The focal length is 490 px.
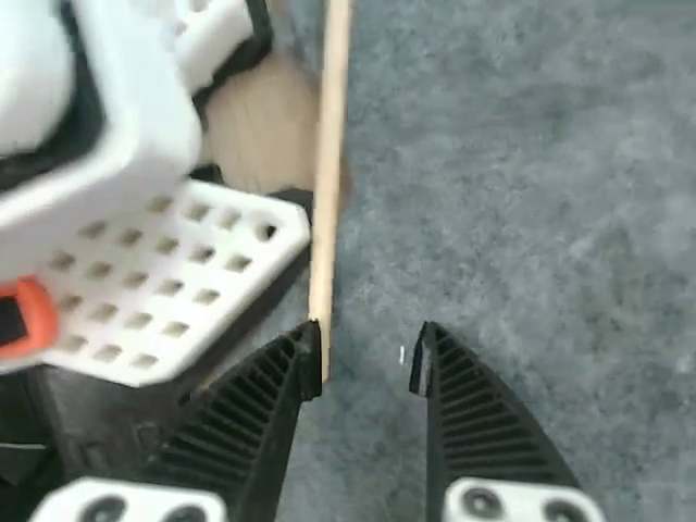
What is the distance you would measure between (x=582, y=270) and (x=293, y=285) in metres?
0.08

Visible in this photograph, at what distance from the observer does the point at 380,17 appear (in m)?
0.13

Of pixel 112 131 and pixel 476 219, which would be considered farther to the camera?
pixel 476 219

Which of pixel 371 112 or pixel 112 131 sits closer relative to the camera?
pixel 112 131

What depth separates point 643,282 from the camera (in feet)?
0.41

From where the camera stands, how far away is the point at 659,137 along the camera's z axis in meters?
0.12

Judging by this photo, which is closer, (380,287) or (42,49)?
(42,49)

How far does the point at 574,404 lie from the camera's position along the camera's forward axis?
0.13 meters

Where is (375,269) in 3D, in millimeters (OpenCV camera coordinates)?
(5, 2, 132)

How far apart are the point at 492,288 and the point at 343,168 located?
5.1cm

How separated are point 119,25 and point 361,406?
10.3 cm

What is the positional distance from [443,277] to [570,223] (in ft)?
0.12

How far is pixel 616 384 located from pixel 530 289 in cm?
3.3

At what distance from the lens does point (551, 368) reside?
128 mm

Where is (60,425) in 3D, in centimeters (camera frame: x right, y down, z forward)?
(-8.5, 4.7, 14.0)

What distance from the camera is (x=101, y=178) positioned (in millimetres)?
77

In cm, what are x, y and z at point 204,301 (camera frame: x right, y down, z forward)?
(-3.8, 1.0, 12.2)

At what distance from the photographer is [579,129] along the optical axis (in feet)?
0.41

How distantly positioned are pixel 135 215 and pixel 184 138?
38 mm

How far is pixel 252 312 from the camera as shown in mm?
133

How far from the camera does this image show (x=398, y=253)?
131 mm
